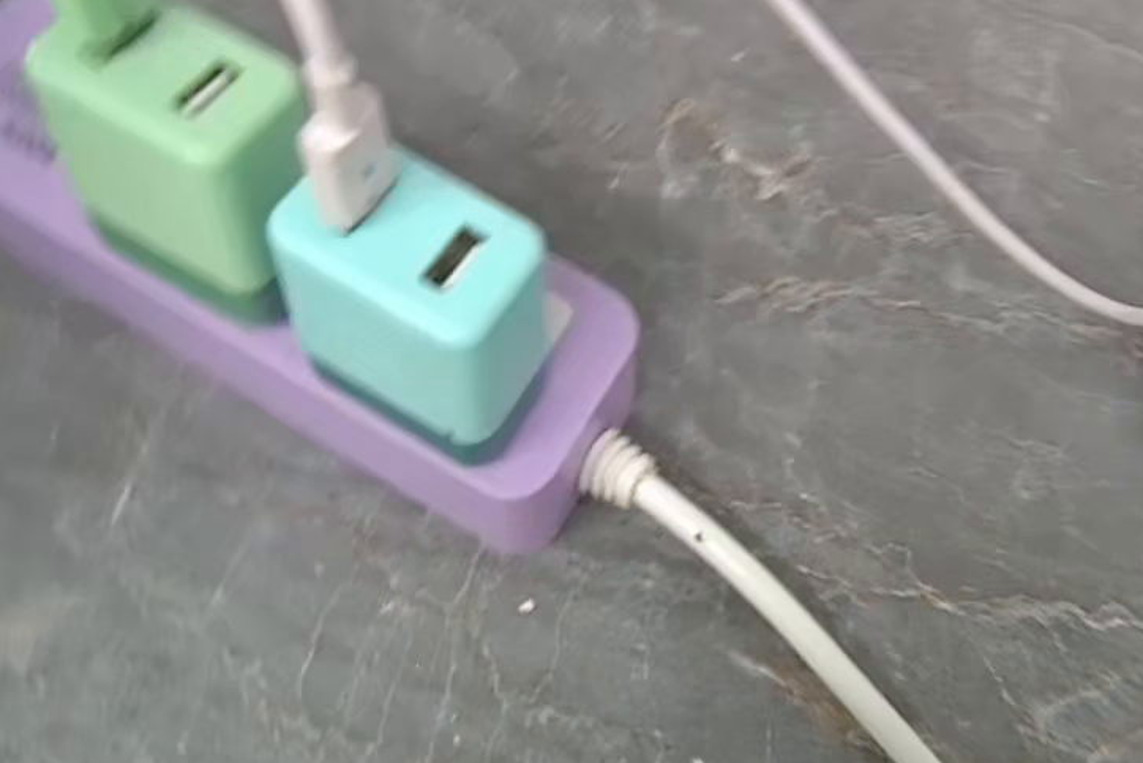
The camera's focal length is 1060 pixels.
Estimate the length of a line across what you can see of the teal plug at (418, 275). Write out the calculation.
Physical span ≈ 4.1 cm
Endpoints: (351, 389), (472, 187)
Apparent span = √((472 − 351)² + (389 − 187)²) = 235 px
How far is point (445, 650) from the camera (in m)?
0.218
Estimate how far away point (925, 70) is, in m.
0.300
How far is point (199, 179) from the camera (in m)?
0.177
